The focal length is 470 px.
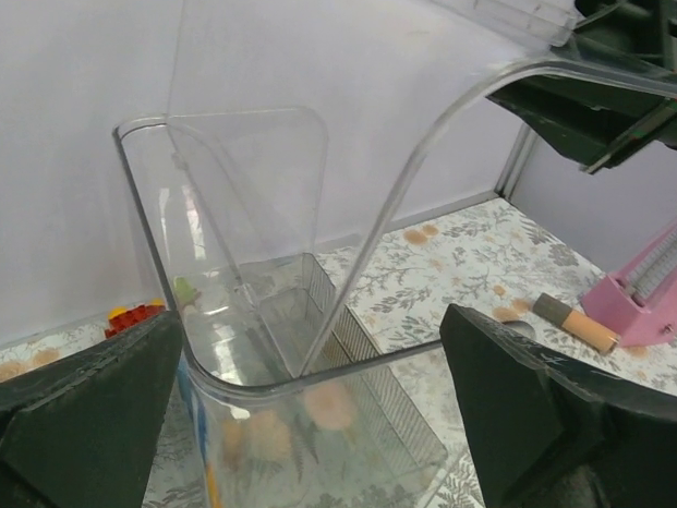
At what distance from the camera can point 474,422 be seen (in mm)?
123

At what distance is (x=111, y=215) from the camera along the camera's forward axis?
523 millimetres

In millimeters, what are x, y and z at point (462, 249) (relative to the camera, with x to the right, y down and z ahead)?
(209, -8, 801)

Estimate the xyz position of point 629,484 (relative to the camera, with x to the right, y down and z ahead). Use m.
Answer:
(0.039, 0.031, 0.063)

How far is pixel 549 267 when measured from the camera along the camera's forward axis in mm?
795

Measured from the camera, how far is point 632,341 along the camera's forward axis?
67.6 centimetres

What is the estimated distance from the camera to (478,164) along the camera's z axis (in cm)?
89.9

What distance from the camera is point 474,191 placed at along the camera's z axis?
3.118 feet

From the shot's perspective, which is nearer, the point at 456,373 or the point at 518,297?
the point at 456,373

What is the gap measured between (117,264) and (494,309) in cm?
52.6

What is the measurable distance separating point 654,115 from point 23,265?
574 mm

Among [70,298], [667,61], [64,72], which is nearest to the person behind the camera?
[667,61]

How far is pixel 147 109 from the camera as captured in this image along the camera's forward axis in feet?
1.56

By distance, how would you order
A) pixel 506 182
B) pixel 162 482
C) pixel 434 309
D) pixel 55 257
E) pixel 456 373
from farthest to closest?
pixel 506 182
pixel 434 309
pixel 55 257
pixel 162 482
pixel 456 373

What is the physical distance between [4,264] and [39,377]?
50.4 cm

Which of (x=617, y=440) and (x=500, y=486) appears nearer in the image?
(x=617, y=440)

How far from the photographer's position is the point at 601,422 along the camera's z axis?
0.228ft

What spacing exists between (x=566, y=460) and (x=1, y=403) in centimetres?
9.2

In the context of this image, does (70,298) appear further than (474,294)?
No

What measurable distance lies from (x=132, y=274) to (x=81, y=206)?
0.400 ft

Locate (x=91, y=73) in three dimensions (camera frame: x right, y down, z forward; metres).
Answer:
(-0.232, -0.169, 0.428)

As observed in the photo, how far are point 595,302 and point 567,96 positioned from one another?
0.55 metres

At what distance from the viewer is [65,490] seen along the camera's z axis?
79 millimetres
